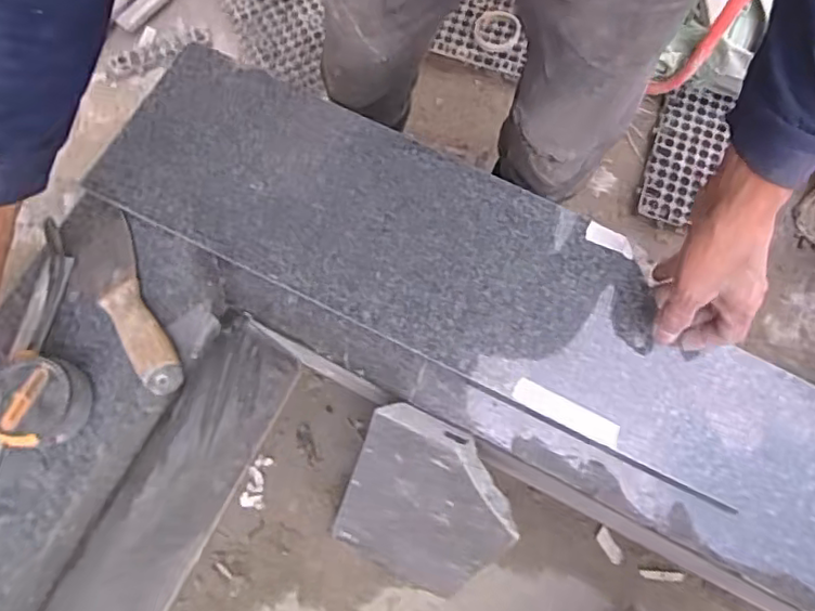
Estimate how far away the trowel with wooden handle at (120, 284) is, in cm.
55.4
